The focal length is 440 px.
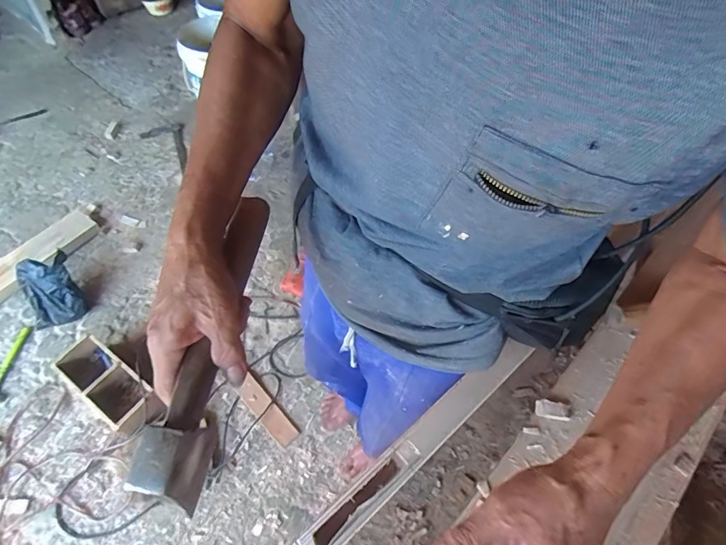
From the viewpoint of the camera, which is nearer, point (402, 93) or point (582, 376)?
point (402, 93)

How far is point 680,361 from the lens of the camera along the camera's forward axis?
0.307m

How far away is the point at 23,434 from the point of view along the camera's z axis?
1170 mm

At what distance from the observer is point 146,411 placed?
1.142 meters

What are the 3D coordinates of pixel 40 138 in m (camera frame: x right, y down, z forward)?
(-1.356, -0.561, 1.855)

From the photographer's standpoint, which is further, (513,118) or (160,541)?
(160,541)

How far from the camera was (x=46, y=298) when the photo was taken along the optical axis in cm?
131.6

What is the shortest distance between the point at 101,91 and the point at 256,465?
1.940 meters

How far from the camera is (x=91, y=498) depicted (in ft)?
3.592

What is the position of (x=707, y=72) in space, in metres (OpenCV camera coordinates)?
(0.138, -0.080, 0.177)

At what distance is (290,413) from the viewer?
123.2 cm

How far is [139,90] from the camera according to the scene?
82.55 inches

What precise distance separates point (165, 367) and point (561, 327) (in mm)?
367

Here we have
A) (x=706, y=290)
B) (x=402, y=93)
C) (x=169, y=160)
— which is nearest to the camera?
(x=402, y=93)

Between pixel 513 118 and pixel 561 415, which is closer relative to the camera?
pixel 513 118

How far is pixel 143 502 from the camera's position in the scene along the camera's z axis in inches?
42.63

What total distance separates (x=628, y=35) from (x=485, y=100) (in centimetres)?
6.3

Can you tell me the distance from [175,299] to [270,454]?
0.940 m

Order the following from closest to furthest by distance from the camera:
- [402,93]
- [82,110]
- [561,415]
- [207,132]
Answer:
[402,93], [207,132], [561,415], [82,110]

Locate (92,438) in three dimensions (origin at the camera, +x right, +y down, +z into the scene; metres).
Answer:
(-0.719, 0.442, 1.176)

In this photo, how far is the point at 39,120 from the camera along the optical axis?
76.82 inches

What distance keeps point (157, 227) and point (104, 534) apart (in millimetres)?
961

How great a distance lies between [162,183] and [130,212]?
0.174 metres
